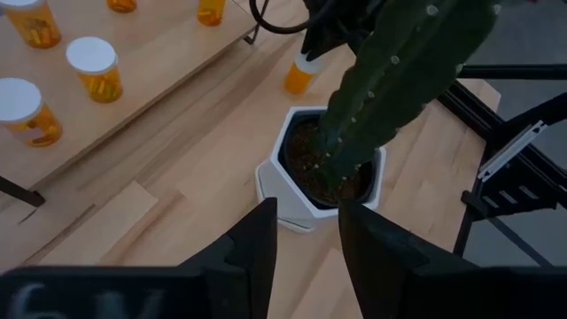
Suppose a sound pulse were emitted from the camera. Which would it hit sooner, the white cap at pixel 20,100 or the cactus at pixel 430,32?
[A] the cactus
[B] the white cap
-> [A] the cactus
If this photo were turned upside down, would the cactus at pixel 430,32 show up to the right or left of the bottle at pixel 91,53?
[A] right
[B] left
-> [B] left
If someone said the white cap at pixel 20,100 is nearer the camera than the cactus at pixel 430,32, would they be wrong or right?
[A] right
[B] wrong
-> [B] wrong
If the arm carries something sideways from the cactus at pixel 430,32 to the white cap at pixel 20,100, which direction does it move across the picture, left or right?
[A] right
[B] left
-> [B] left
